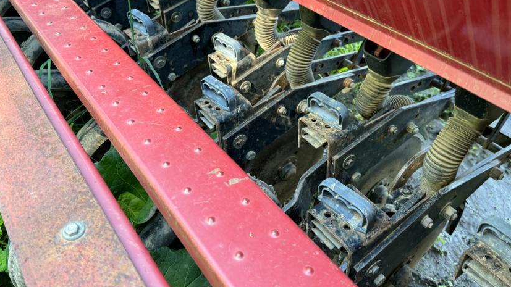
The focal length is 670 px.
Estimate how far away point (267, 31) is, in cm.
138.3
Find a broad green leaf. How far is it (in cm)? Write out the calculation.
Position in the image: (125, 187)
Endpoints: (105, 153), (147, 220)
Size in the image = √((147 − 105)² + (220 − 153)²) = 79 px
True size ≈ 15.0 cm
Depth = focal length × true size / size in the image = 670 × 15.0 / 79 = 127.2 cm
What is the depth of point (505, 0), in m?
0.68
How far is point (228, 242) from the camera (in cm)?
79.7
